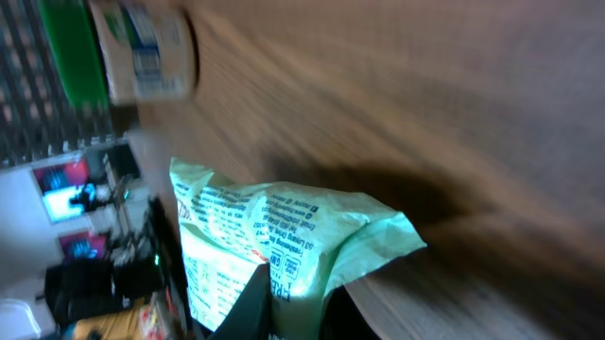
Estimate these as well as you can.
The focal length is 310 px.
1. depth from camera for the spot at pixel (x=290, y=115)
It's 0.140 m away.
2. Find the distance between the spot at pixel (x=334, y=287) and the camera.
Roughly 0.071 m from the viewpoint.
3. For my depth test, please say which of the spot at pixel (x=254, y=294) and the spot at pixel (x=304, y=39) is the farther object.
That's the spot at pixel (x=304, y=39).
